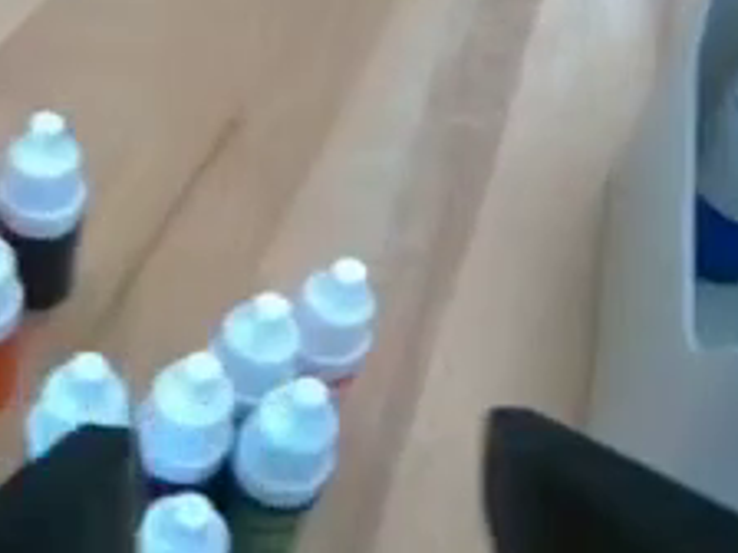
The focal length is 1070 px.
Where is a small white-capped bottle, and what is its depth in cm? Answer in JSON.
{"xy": [87, 370], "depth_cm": 17.6}
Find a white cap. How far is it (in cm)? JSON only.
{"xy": [182, 538], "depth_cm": 16.3}
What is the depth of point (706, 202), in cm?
26.5
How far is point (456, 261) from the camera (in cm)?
27.7
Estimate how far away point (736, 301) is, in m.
0.284
